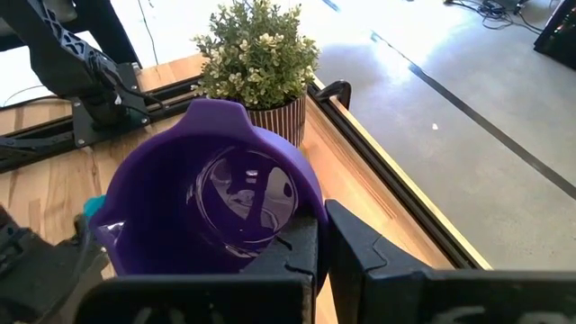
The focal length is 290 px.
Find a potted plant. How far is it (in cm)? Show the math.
Pixel: (258, 67)
Opposite edges: (207, 58), (313, 79)
Size in pixels = sqrt((313 - 207)**2 + (79 - 58)**2) = 108 px
Real size ~ 14.3 cm
Distance from the camera = focal length * real size / size in pixels = 290 * 14.3 / 108 = 38.4 cm
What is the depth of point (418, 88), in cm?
203.2
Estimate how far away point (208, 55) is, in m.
0.384
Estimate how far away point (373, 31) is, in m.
2.514
